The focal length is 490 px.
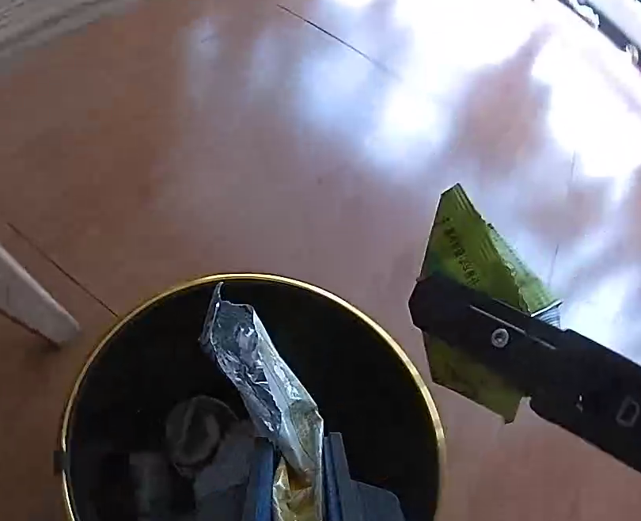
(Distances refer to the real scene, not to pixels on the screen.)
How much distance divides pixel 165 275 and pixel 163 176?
0.164 m

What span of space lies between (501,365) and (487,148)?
998 mm

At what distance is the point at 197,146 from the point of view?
71.4cm

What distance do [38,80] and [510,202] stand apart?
3.022 feet

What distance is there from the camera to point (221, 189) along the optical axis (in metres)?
0.683

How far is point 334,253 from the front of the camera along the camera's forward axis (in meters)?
0.696

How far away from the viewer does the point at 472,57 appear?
130.7 centimetres

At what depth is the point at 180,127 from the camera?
72.3 cm

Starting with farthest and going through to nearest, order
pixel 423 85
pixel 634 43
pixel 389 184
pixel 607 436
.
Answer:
pixel 634 43 > pixel 423 85 > pixel 389 184 > pixel 607 436

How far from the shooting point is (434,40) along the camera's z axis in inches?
49.69

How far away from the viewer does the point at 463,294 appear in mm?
149

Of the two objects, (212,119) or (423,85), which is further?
(423,85)

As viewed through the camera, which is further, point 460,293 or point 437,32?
point 437,32

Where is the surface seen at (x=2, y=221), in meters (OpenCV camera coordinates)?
(-0.404, -0.064, 0.530)

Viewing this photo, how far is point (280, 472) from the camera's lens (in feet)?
0.340

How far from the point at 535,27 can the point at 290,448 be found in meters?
2.244

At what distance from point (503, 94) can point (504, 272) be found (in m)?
1.287

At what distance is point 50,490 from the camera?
0.396 metres

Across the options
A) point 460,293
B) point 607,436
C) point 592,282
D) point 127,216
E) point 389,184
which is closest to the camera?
point 607,436

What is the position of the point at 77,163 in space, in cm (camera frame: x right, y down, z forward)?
(-33.7, -14.7, 62.0)

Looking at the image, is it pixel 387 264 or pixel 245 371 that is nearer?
pixel 245 371

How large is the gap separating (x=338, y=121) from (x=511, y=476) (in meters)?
0.658

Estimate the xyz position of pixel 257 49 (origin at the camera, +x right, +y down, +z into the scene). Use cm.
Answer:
(-12.0, -43.1, 91.8)
